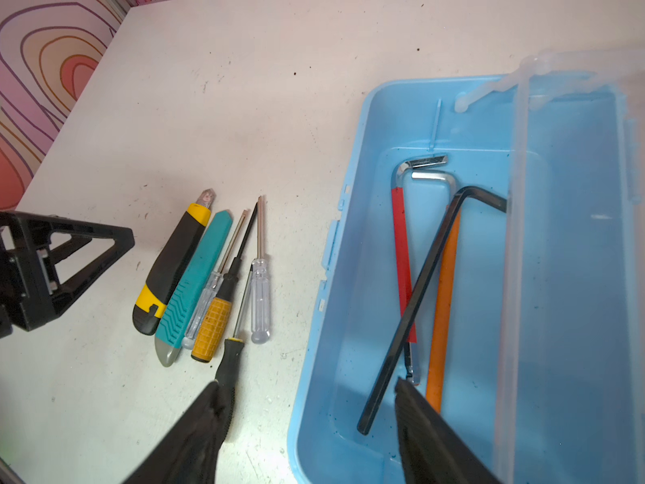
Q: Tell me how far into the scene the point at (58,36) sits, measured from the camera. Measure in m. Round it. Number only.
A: 0.49
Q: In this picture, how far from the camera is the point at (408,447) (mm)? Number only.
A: 84
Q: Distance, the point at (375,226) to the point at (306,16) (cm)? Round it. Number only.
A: 33
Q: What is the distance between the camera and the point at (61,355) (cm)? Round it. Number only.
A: 30
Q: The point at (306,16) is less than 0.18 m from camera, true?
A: no
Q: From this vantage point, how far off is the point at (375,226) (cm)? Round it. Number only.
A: 26
